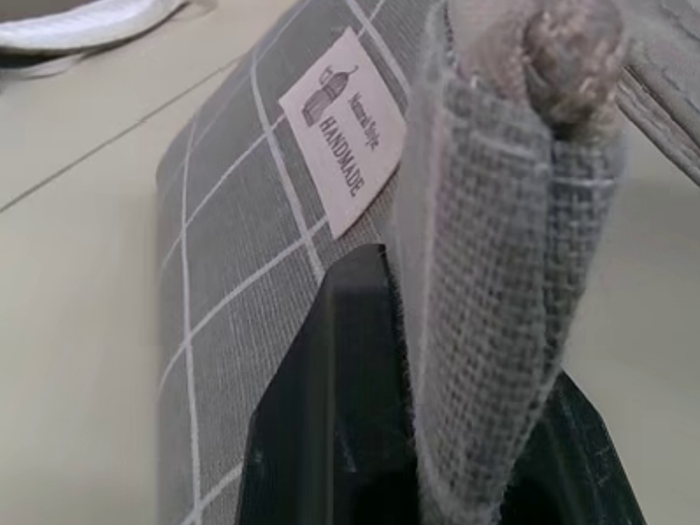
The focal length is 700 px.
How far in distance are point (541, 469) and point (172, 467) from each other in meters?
0.09

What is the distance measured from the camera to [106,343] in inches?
7.02

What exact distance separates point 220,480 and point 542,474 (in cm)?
6.8

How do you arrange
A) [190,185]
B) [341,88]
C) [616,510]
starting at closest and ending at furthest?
[616,510]
[341,88]
[190,185]

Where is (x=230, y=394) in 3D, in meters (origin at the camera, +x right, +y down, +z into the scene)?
(-0.021, 0.023, 0.124)

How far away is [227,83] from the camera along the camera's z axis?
203 mm

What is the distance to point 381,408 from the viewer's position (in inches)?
2.48

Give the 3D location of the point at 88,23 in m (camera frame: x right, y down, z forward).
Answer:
(-0.143, -0.131, 0.365)

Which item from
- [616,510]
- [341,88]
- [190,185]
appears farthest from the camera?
[190,185]

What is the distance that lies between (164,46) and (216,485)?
321 mm

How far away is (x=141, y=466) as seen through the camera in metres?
0.14

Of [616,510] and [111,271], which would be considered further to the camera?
[111,271]

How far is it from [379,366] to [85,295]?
155mm

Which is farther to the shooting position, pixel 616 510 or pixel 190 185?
pixel 190 185

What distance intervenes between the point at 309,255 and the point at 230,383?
0.089 ft

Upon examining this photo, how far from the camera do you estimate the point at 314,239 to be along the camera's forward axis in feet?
0.41

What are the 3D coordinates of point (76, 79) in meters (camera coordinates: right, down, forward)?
(-0.144, -0.096, 0.354)

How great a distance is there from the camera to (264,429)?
2.62 inches

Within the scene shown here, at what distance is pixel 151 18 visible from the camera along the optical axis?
397mm

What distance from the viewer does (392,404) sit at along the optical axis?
0.06 metres

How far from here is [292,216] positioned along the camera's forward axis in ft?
0.44

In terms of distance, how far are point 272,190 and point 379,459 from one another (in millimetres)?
94
